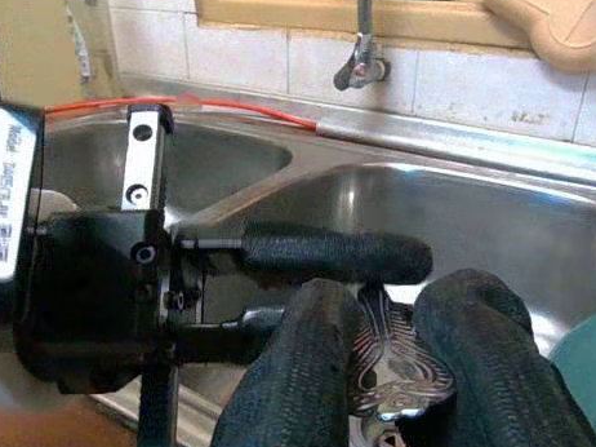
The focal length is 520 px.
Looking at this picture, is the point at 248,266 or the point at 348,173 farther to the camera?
the point at 348,173

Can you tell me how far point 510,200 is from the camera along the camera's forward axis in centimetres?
50.4

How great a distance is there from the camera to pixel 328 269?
162 mm

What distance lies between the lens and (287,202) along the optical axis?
0.53 meters

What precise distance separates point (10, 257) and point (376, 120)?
58.0 centimetres

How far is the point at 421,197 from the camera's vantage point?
0.56 m

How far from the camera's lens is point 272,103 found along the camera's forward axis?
744 millimetres

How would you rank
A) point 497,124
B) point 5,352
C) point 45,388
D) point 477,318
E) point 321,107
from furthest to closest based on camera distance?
point 321,107
point 497,124
point 45,388
point 5,352
point 477,318

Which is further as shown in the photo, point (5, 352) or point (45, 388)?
point (45, 388)

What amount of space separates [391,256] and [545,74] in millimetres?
472

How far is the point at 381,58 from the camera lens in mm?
624

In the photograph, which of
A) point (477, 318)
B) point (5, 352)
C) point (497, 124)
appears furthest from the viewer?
point (497, 124)

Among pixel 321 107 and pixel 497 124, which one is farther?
pixel 321 107

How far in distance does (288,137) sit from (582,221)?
35.9cm

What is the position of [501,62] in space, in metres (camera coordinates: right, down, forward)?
(0.223, -0.176, 0.559)

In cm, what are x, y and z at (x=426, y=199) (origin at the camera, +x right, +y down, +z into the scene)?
(13.8, -2.6, 55.3)

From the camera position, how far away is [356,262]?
16.0cm

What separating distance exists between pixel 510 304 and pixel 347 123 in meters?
0.60

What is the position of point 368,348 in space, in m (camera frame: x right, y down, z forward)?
(0.013, 0.024, 0.097)

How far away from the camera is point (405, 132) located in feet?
2.04

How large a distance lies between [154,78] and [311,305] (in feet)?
2.90

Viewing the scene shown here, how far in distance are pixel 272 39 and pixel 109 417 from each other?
0.60 metres

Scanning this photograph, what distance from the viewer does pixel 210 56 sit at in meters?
0.81
